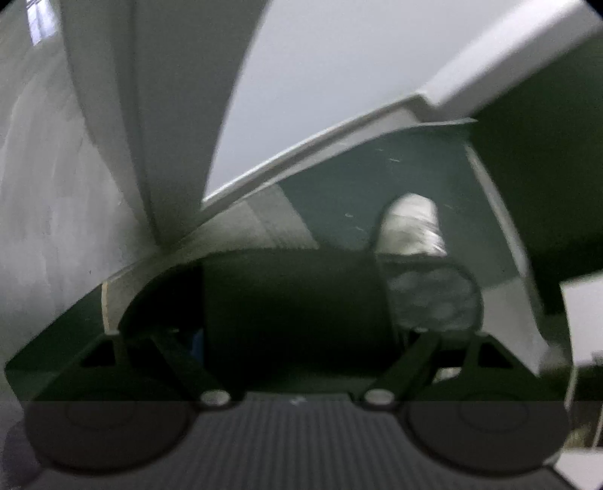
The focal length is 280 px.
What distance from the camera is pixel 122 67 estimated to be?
6.8 centimetres

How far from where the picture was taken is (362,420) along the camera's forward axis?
0.175 feet

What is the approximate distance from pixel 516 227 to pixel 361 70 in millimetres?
876

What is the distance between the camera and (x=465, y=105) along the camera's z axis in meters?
0.537

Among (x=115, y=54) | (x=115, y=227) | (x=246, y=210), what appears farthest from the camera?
(x=246, y=210)

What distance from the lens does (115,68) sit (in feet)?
0.224

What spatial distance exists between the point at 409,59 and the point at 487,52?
12.79 inches

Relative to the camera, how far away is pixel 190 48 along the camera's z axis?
79 mm

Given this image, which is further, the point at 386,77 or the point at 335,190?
the point at 335,190

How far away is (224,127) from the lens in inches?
7.79

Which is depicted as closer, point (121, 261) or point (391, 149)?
point (121, 261)

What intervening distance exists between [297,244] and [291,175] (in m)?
0.113

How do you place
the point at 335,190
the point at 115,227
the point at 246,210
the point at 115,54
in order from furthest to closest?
1. the point at 335,190
2. the point at 246,210
3. the point at 115,227
4. the point at 115,54

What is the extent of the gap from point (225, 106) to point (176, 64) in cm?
5.7

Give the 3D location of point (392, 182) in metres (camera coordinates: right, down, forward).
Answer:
(0.190, -0.138, 0.532)

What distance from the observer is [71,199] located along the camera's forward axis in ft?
0.955

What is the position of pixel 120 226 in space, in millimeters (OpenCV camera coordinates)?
(-241, -32, 320)

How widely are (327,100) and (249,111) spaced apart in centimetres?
13.6

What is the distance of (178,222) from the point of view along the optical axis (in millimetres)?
276

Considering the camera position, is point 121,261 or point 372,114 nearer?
point 121,261

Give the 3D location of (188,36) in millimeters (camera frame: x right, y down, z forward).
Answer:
(-40, -77, 73)

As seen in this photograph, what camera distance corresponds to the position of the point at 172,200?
21.2 cm

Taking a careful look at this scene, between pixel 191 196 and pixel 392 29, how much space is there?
0.253 m
